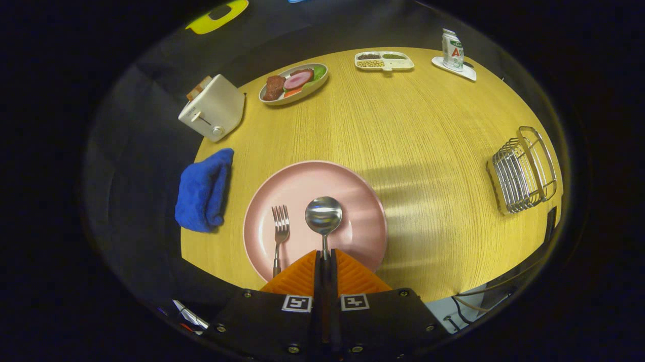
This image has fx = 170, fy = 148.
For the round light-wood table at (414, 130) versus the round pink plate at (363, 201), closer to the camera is the round pink plate.
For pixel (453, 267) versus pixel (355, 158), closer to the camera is pixel (453, 267).
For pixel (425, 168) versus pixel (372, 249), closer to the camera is pixel (372, 249).
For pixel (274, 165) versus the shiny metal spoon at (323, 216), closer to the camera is the shiny metal spoon at (323, 216).
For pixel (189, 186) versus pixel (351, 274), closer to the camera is pixel (351, 274).
